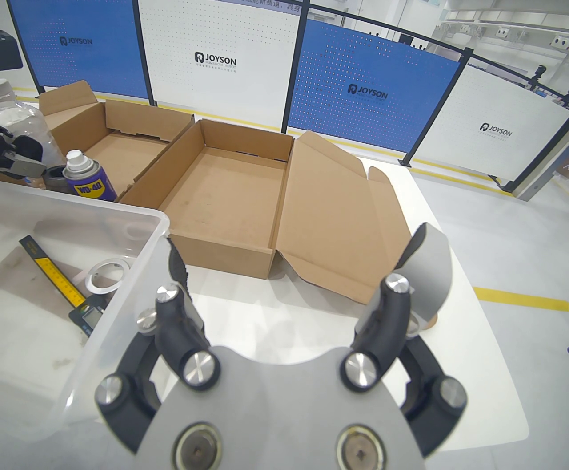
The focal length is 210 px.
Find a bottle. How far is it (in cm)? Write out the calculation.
Location: (83, 173)
Edge pixels: (71, 187), (103, 169)
Apparent size = √((103 - 71)² + (187 - 169)²) = 37 px
Physical size ≈ 4.5 cm
Depth = focal length × physical size / apparent size = 210 × 4.5 / 37 = 25.5 cm
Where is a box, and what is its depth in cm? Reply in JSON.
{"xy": [240, 195], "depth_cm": 41.1}
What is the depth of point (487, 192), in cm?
225.6
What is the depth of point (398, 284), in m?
0.079
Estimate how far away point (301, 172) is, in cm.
38.6
